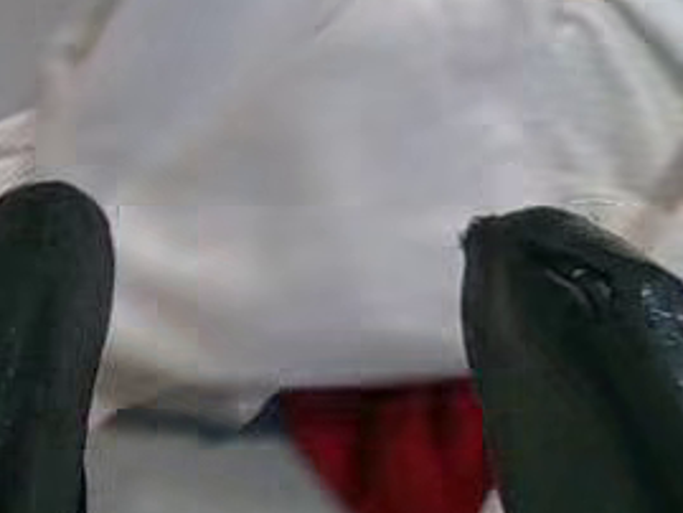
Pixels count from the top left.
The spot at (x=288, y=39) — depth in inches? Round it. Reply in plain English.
Looking through the camera, the spot at (x=288, y=39) is about 9 inches away.
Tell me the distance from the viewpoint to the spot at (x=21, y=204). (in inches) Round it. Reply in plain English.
The distance between the camera and the spot at (x=21, y=204) comes out to 4 inches.
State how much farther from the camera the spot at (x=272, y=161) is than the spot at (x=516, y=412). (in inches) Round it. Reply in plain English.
The depth gap between the spot at (x=516, y=412) and the farther spot at (x=272, y=161) is 5 inches.
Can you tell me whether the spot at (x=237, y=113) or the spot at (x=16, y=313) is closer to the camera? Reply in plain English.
Of the spot at (x=237, y=113) and the spot at (x=16, y=313), nearest the camera position is the spot at (x=16, y=313).
